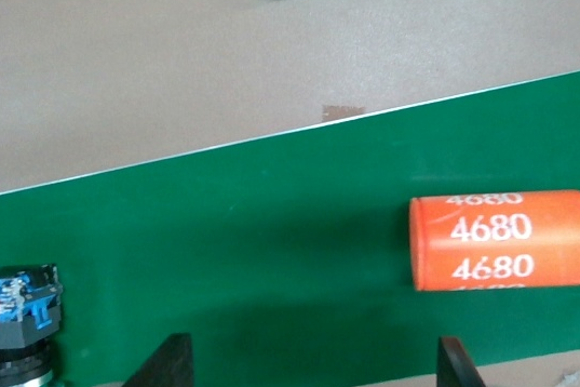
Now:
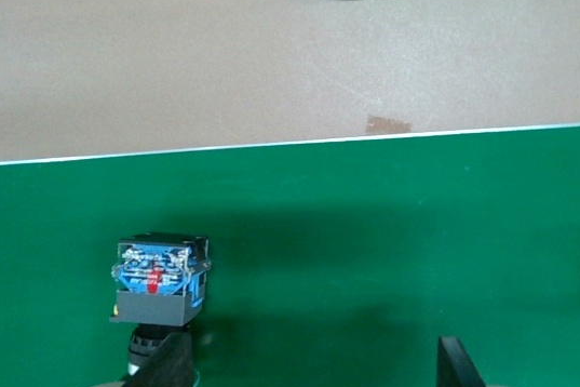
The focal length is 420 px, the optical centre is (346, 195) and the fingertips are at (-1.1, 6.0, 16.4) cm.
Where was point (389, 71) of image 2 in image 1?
[336, 61]
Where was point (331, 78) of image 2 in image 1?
[282, 75]
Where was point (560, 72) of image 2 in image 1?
[501, 37]
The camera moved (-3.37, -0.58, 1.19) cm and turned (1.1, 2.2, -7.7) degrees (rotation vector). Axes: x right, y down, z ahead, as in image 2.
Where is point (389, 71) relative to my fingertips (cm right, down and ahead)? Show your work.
Match in image 1: (336, 61)
Lens distortion: small
With the camera's turn undone = (336, 61) rotated by (-1.1, -2.2, 7.7) degrees = (337, 68)
Parallax in x = 337 - 389 = -52 px
Pixels from centre = 337 - 346 = -9 px
Depth = (focal length * move right - pixels from centre * move ahead) / parallax = (420 * (-3.37) - (-9) * 1.19) / (-52) = (-1415.4 - (-10.71)) / (-52) = -1404.69 / (-52) = 27.0 cm
Right of the camera = (x - centre x) * depth / focal length = (389 - 346) * 27.0 / 420 = 2.8 cm
Down from the camera = (y - centre y) * depth / focal length = (71 - 195) * 27.0 / 420 = -8.0 cm
From the fingertips = (right, down, depth) - fingertips = (2.8, -8.0, 27.0) - (-1.1, 6.0, 16.4) = (3.9, -14.0, 10.6) cm
If I closed now, would that point be between the fingertips? no
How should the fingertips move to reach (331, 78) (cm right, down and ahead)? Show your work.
Match in image 1: (282, 75)
Lens distortion: small
With the camera's turn undone = (282, 75) rotated by (-1.1, -2.2, 7.7) degrees = (282, 74)
Parallax in x = 282 - 331 = -49 px
Pixels from centre = 282 - 346 = -64 px
Depth = (focal length * move right - pixels from centre * move ahead) / parallax = (420 * (-3.37) - (-64) * 1.19) / (-49) = (-1415.4 - (-76.16)) / (-49) = -1339.24 / (-49) = 27.3 cm
Right of the camera = (x - centre x) * depth / focal length = (331 - 346) * 27.3 / 420 = -1.0 cm
Down from the camera = (y - centre y) * depth / focal length = (78 - 195) * 27.3 / 420 = -7.6 cm
From the fingertips = (right, down, depth) - fingertips = (-1.0, -7.6, 27.3) - (-1.1, 6.0, 16.4) = (0.1, -13.6, 10.9) cm
If I closed now, would that point be between the fingertips? no
